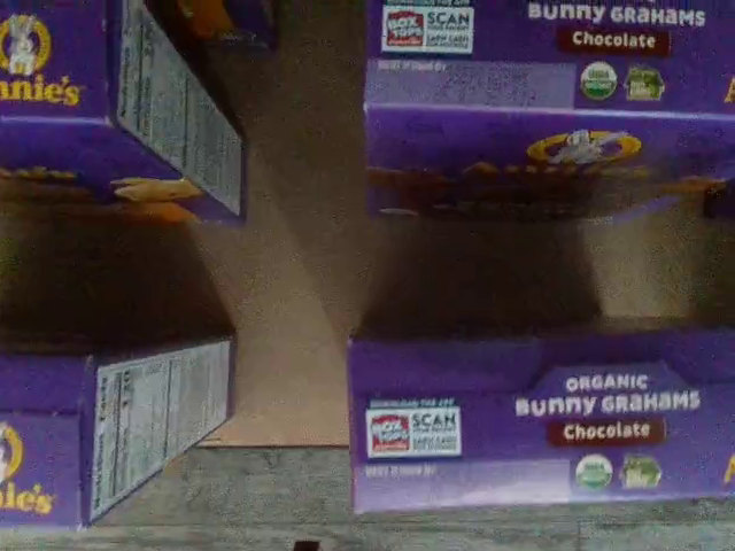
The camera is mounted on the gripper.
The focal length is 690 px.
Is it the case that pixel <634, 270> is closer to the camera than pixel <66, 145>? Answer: No
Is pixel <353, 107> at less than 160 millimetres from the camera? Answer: No
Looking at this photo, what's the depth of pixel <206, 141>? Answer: Estimated at 293 millimetres.
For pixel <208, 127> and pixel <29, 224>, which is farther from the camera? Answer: Looks like pixel <29, 224>.
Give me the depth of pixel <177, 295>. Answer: The depth is 383 millimetres.
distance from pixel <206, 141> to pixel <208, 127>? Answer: They're about 8 millimetres apart.
